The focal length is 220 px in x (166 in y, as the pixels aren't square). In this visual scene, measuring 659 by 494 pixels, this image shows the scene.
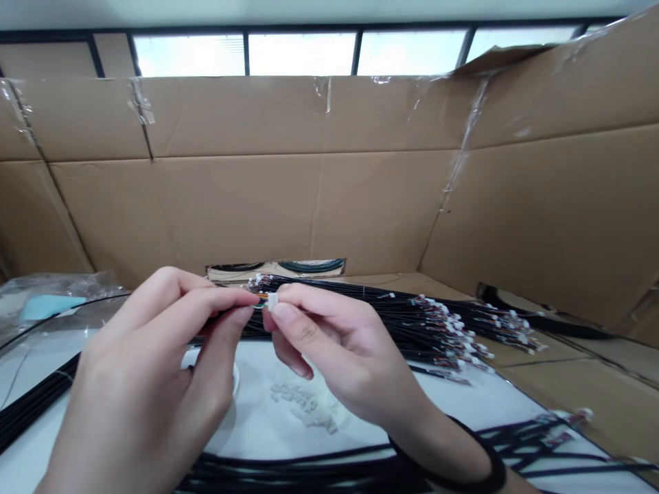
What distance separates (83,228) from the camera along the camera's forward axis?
0.355 metres

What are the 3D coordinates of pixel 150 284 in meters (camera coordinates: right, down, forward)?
(-0.080, 0.024, 0.079)

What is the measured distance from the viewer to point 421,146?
60.2 centimetres

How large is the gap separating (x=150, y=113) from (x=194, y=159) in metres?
0.129

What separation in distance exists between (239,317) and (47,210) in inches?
24.91

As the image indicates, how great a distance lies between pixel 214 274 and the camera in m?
0.590

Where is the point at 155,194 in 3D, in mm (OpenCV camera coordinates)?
(-384, -160, 396)

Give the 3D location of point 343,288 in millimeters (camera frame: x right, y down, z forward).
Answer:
(27, 134, 575)

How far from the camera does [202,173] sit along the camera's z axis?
422mm

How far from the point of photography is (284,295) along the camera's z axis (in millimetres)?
131

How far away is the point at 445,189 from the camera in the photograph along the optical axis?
26.95 inches

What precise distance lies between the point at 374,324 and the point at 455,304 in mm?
484

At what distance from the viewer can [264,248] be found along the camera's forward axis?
1.874ft

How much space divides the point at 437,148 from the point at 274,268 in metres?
0.586

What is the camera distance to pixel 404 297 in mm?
563

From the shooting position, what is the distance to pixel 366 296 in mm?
556

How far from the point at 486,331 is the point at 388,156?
51.0cm

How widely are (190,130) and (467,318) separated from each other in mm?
735
